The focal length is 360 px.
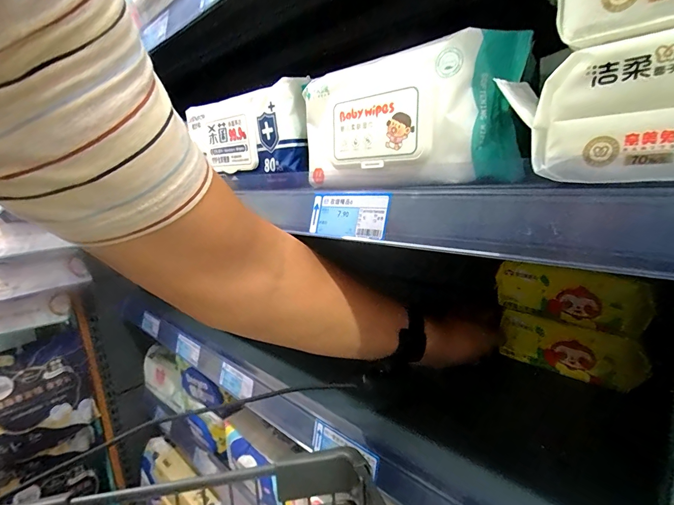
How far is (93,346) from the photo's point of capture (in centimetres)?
83.1

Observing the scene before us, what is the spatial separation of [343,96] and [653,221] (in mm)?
221

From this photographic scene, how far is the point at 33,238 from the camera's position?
620mm

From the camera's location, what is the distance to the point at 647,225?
0.565ft

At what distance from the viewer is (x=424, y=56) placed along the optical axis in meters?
0.256

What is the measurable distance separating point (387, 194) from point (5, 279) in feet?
2.382

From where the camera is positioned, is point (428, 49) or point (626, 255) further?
point (428, 49)

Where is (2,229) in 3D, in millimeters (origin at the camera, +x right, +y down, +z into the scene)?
(-570, -39, 604)

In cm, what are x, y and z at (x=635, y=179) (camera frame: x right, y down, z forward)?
(14.6, -3.6, 17.8)

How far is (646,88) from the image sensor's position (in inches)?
6.61

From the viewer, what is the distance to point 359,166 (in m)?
0.297

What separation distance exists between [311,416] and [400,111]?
331 mm

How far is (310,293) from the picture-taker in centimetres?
31.8

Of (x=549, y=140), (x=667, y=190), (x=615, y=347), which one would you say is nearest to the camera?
(x=667, y=190)

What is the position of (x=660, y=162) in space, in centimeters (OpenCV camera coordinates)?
(15.2, -4.2, 17.0)

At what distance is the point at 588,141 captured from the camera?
0.189 metres

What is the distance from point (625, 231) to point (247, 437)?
23.30 inches

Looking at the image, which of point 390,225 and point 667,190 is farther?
point 390,225

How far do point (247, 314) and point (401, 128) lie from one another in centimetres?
18.3

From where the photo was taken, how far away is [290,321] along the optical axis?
0.310 meters

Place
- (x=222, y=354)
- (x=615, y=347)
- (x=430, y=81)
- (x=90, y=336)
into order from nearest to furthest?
(x=430, y=81), (x=615, y=347), (x=222, y=354), (x=90, y=336)
